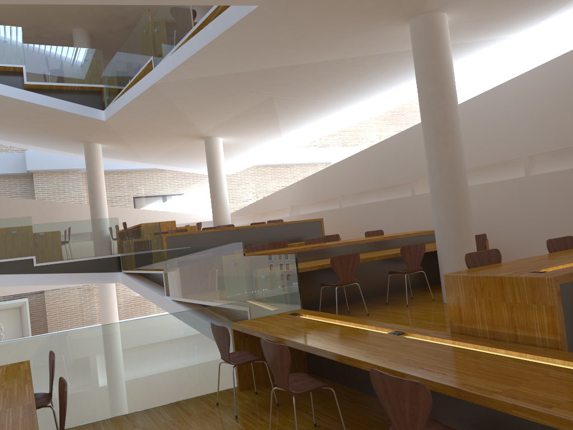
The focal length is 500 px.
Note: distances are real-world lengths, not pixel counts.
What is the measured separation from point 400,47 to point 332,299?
351 cm

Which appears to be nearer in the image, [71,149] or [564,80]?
[564,80]

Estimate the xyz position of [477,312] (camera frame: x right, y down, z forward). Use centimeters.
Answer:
(117, 60, 304)

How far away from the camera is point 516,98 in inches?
265

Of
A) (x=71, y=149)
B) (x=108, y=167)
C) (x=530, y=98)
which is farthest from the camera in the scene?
(x=108, y=167)

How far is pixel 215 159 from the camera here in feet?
38.7

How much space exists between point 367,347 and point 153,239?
6.14 metres

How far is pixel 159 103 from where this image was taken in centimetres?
892

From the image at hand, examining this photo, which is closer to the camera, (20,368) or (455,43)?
(20,368)

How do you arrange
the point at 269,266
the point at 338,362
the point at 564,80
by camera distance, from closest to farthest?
the point at 338,362
the point at 269,266
the point at 564,80

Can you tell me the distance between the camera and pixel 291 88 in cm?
828

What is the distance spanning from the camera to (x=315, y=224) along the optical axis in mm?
9685

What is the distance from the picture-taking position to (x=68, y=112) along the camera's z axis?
10.1 m

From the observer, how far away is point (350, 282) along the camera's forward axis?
211 inches

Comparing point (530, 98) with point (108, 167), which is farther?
point (108, 167)

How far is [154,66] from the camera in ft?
25.8

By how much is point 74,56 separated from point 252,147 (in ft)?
15.3

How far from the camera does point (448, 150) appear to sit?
18.0ft

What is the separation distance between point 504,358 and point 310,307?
3742 millimetres

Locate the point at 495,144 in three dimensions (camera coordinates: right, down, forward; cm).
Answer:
(298, -101, 707)

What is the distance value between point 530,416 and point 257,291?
3.94 m

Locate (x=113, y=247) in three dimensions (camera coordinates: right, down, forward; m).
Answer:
(-3.58, 0.68, 10.30)

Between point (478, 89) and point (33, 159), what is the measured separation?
470 inches
